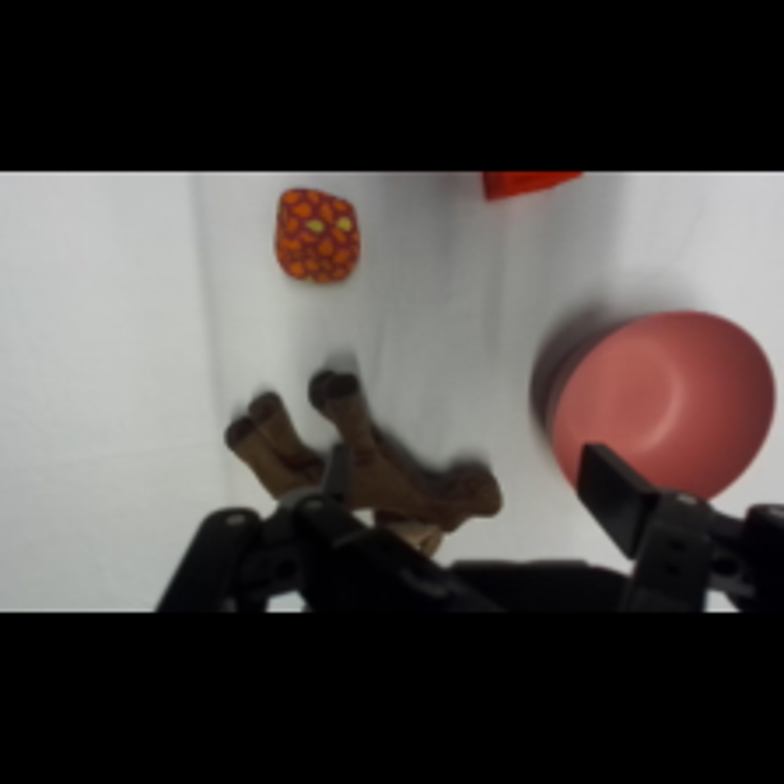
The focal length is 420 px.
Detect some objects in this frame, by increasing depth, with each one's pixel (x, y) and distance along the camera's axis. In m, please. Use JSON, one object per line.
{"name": "orange patterned beanbag", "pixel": [316, 232], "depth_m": 0.313}
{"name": "brown toy animal", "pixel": [404, 498], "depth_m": 0.364}
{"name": "red object", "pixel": [684, 397], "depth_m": 0.379}

